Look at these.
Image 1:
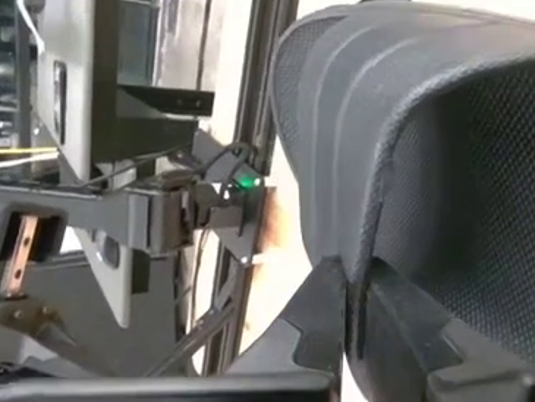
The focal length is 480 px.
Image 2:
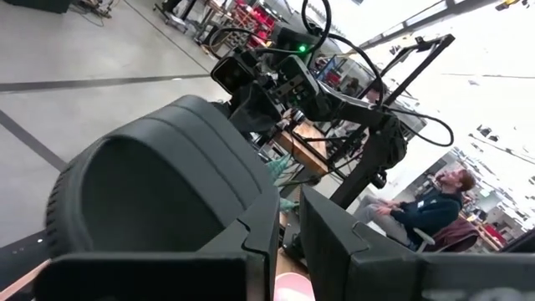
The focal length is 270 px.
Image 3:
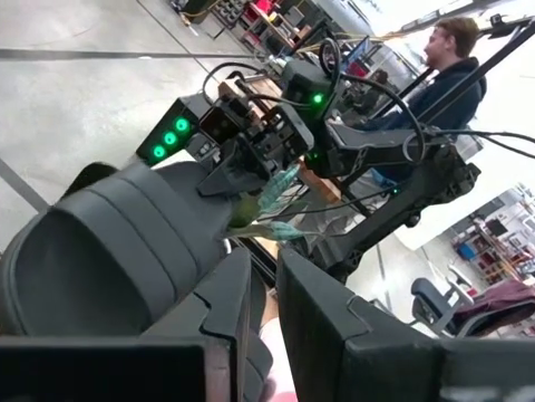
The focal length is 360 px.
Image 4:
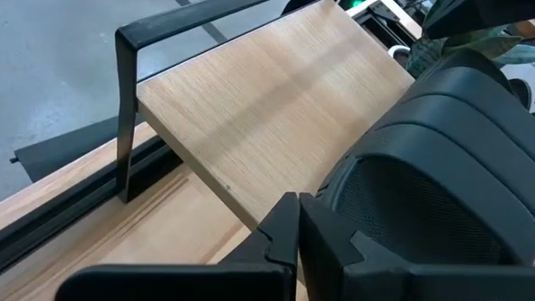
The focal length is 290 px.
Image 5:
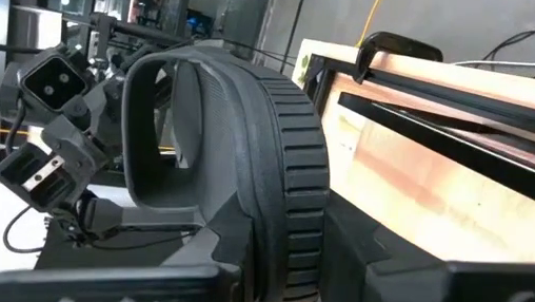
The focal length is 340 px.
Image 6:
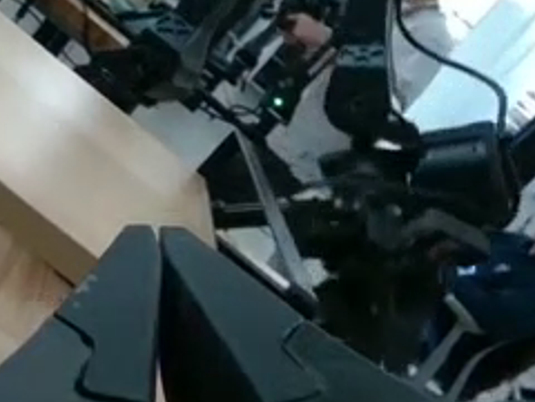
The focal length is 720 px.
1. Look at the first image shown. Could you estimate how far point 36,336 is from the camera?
11.5 inches
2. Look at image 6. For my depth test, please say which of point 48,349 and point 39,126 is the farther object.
point 39,126
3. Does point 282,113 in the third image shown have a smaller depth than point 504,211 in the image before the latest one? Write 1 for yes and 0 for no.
0
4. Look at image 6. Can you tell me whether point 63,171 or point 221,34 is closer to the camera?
point 63,171
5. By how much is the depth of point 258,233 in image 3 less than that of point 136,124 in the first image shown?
16.0 inches
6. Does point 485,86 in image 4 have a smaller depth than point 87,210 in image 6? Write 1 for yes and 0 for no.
1
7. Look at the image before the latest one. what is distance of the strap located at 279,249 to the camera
3.3 inches
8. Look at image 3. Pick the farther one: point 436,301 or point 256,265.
point 436,301
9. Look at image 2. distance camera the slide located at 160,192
5.3 inches
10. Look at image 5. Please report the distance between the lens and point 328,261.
3.2 inches
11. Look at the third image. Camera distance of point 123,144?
88.0 inches
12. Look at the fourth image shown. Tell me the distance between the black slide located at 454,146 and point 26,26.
65.2 inches
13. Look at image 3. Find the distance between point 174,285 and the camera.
8.9 inches
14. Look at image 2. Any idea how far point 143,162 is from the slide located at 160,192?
0.7 inches
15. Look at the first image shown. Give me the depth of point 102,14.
31.6 inches
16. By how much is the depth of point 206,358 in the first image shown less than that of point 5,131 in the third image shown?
34.0 inches
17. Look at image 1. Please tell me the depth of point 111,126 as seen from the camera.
34.8 inches
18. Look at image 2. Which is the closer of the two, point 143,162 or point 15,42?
point 143,162
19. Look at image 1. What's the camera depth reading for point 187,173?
22.9 inches
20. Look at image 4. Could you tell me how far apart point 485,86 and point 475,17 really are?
4.4 inches
